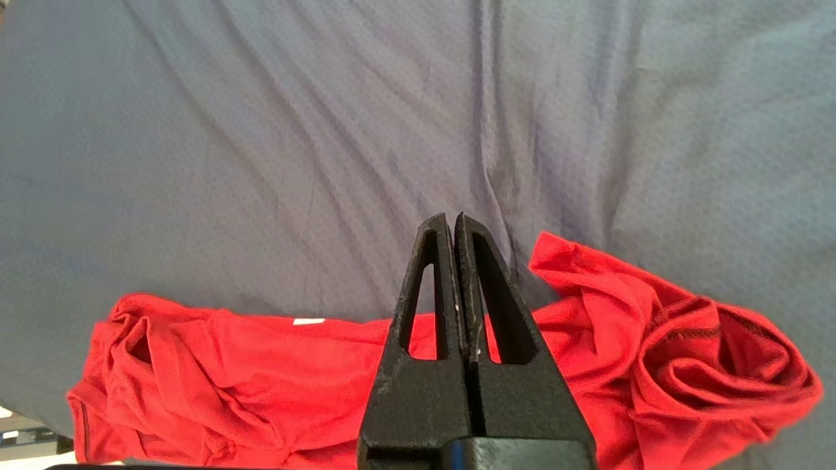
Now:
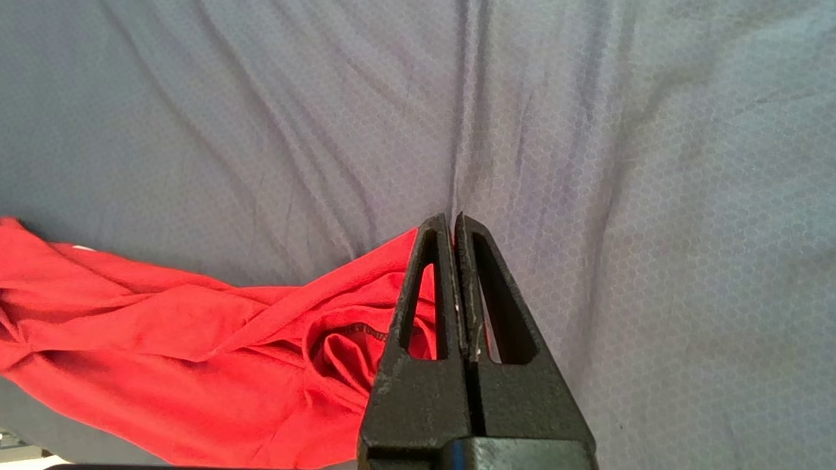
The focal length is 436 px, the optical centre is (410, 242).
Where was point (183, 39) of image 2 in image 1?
[207, 43]
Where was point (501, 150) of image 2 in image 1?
[514, 148]
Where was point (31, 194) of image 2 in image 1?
[62, 192]
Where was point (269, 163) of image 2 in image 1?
[290, 161]
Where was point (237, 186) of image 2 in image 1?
[259, 183]
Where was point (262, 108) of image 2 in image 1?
[284, 109]
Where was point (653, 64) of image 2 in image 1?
[661, 66]
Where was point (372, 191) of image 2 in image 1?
[390, 188]
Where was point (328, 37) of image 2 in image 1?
[347, 41]
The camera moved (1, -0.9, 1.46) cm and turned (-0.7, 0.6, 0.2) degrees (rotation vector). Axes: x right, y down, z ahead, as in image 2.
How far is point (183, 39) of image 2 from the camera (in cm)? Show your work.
In image 1: (207, 43)
Lens distortion: small
Without the rotation = (207, 43) rotated by (0.7, -0.6, -0.2) degrees = (200, 36)
Shift in x = 200 − 183 = 17 px
Pixels from centre = 200 − 410 = -210 px
Depth = (focal length × move right − pixels from centre × move ahead) ÷ shift = (436 × 1 − (-210) × 1.46) ÷ 17 = (436 − (-306.6)) ÷ 17 = 742.6 ÷ 17 = 43.7 cm
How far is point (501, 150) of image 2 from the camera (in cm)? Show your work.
In image 1: (514, 148)
Lens distortion: small
Without the rotation = (514, 148) rotated by (0.7, -0.6, -0.2) degrees = (509, 142)
Shift in x = 509 − 501 = 8 px, too small to triangulate
Estimated depth ≈ 35.7 cm
